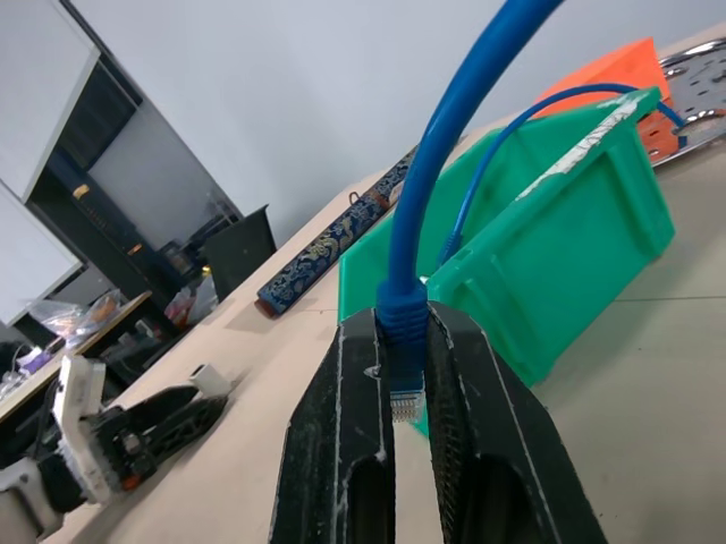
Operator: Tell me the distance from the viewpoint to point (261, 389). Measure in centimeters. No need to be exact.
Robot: Roughly 37 cm.
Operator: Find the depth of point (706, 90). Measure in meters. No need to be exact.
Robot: Roughly 0.30 m.
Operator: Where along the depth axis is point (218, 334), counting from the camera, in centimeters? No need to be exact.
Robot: Roughly 61 cm.
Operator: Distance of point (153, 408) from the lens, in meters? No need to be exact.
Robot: Roughly 0.38 m.
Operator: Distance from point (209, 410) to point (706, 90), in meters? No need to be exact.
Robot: Roughly 0.44 m.
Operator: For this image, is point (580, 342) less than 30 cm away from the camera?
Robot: Yes.
